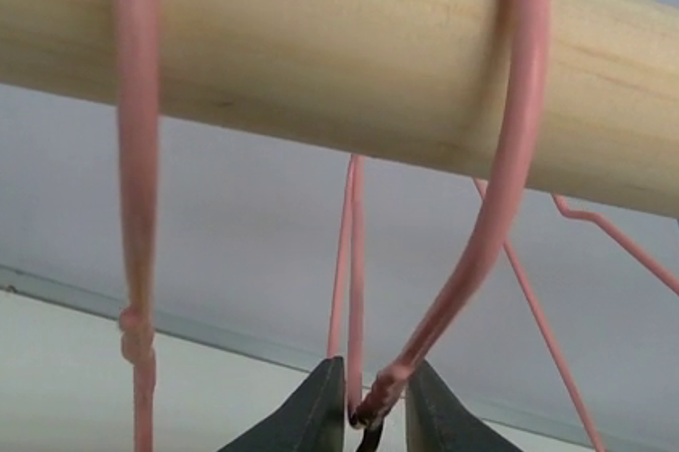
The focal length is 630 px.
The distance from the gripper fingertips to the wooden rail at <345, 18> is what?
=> 9.6 cm.
